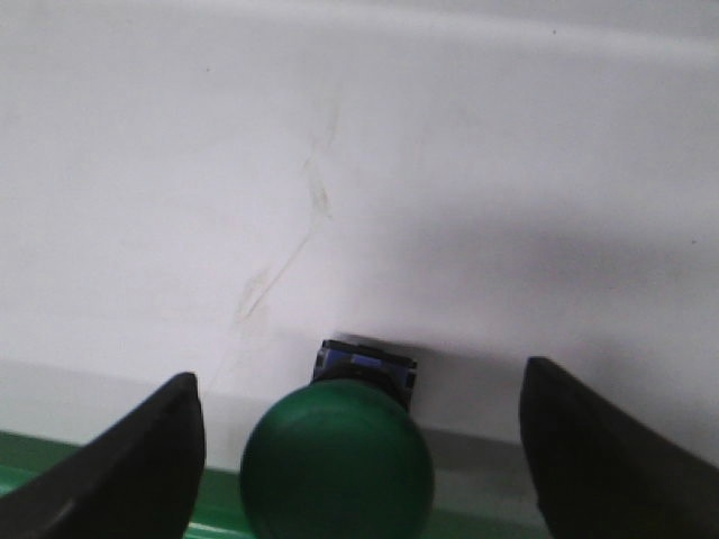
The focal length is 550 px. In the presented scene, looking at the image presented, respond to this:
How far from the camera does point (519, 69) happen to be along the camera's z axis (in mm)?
177

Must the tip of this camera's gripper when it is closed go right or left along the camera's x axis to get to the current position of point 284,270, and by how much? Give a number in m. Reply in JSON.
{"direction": "left", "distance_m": 0.026}

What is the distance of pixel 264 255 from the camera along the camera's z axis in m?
0.18

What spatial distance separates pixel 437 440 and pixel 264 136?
0.11 meters

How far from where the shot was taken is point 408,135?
6.97 inches

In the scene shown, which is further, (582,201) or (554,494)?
(582,201)

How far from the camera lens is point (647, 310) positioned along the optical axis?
6.71 inches

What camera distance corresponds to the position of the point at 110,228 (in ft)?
0.59

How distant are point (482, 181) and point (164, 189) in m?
0.10

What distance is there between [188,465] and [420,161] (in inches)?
4.44

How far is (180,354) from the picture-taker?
17.5 cm

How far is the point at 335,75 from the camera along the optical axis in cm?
17.9

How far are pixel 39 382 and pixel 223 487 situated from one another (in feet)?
0.23

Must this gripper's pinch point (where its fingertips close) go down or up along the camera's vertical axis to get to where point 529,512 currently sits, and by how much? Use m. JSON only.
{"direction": "down", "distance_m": 0.043}

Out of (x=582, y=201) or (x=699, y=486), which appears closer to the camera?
(x=699, y=486)

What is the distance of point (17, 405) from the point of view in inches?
6.87

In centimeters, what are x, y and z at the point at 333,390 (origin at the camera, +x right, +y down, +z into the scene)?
(-0.6, 2.4, 10.1)

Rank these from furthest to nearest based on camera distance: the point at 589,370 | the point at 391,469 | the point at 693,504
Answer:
1. the point at 589,370
2. the point at 391,469
3. the point at 693,504

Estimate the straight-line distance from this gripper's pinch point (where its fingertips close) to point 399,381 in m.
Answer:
0.04

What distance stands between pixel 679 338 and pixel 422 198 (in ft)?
0.29

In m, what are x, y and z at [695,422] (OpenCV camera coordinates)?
(0.100, 0.050, 0.168)

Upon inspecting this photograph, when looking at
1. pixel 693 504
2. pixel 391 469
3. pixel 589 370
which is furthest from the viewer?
pixel 589 370

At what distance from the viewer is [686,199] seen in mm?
172

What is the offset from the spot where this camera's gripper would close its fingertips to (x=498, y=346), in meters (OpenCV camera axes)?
(0.041, -0.004, 0.054)

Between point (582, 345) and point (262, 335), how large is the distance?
10.0 centimetres

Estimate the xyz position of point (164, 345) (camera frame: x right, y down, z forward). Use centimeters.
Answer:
(-6.3, 2.8, 17.5)

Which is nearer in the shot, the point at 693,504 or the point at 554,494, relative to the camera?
the point at 693,504
